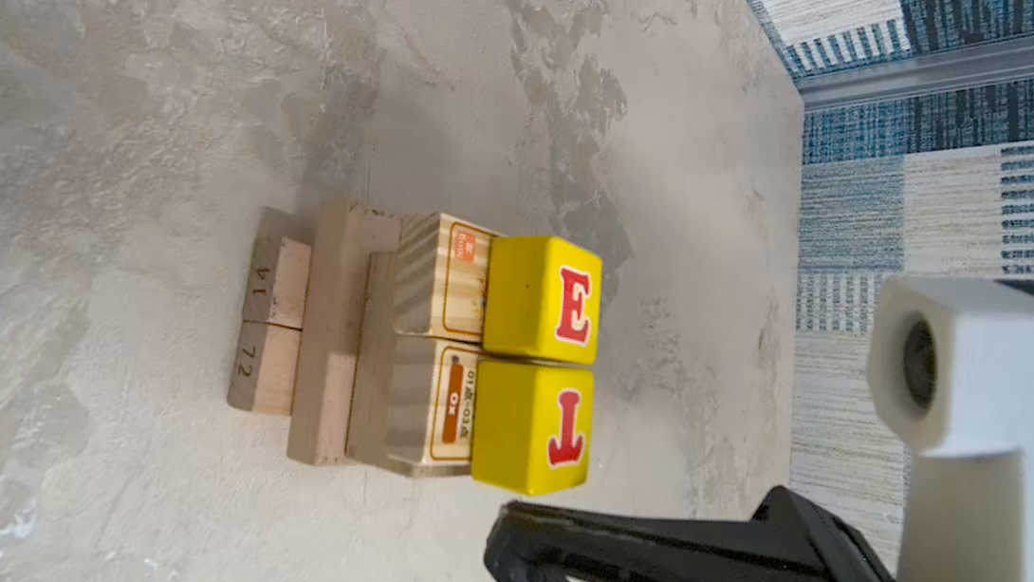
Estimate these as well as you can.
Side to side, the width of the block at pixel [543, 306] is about 3.2 centimetres.
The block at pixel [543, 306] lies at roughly 16.1 centimetres from the camera.
